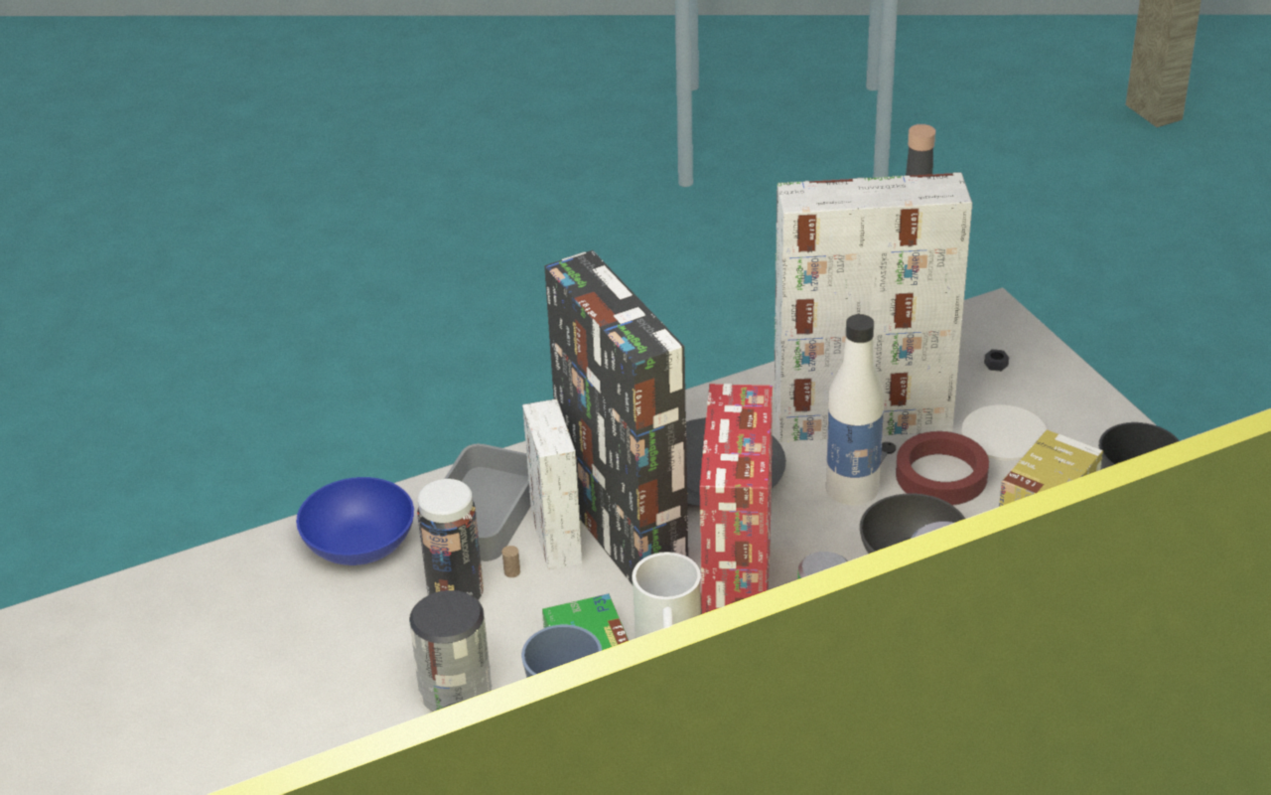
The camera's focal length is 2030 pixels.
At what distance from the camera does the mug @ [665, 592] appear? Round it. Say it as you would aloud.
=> two hundred thirteen centimetres
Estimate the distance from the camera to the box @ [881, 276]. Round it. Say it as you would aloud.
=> two hundred twenty-three centimetres
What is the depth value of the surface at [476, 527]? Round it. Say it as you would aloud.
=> two hundred eleven centimetres
